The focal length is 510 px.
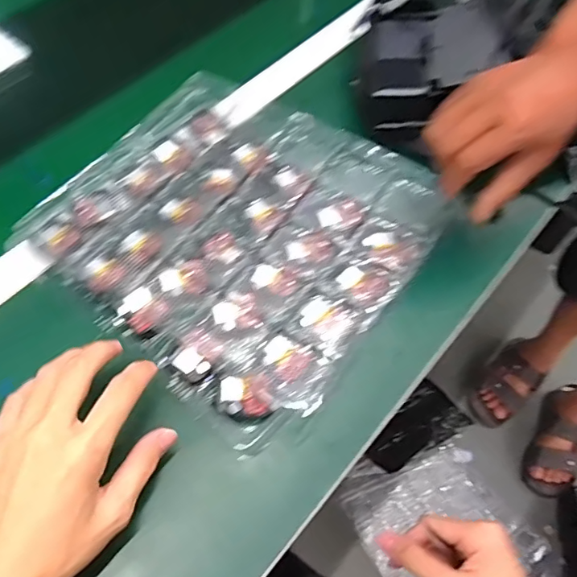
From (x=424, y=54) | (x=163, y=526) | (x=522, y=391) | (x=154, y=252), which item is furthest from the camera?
(x=522, y=391)

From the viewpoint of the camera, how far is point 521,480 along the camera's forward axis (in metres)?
1.114

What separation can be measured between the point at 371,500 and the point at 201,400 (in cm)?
78.3

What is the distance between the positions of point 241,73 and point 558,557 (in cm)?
129.7

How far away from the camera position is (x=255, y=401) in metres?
0.373

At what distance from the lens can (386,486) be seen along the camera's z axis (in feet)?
3.438

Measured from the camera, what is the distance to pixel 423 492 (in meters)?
1.034

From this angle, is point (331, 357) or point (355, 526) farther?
point (355, 526)

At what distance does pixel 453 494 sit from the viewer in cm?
102.9

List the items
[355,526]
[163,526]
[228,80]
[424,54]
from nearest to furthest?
[163,526]
[424,54]
[355,526]
[228,80]

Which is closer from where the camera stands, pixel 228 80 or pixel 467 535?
pixel 467 535

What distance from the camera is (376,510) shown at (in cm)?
101.2

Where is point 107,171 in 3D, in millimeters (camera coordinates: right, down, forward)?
(-170, -107, 472)

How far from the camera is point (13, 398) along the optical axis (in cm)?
30.1

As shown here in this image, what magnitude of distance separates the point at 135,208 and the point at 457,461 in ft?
3.055

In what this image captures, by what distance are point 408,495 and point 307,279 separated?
768 millimetres

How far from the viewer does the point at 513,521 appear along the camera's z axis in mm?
1033

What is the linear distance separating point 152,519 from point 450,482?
862mm

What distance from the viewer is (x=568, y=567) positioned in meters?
0.975

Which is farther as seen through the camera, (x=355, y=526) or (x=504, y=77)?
(x=355, y=526)

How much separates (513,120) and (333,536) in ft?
2.516

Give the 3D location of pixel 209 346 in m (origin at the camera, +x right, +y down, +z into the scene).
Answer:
(-0.062, 0.046, 0.386)

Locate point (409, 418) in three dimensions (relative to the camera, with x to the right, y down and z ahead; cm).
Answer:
(25.5, 28.8, 112.5)
